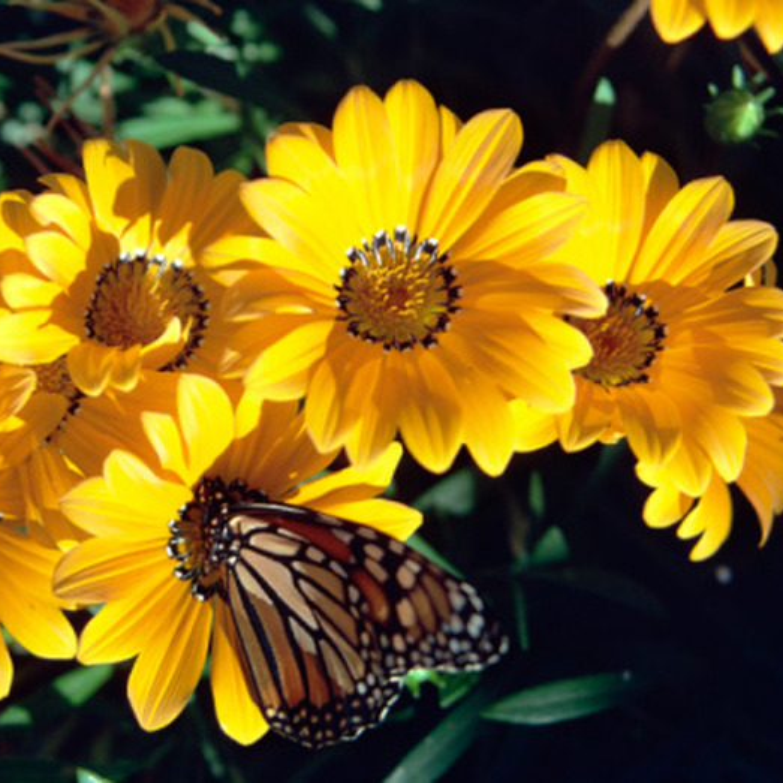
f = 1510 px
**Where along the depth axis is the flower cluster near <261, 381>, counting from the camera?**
23.4cm.

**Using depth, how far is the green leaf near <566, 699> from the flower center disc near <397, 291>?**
9.1cm.

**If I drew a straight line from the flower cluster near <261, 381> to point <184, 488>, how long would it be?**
2.8cm.

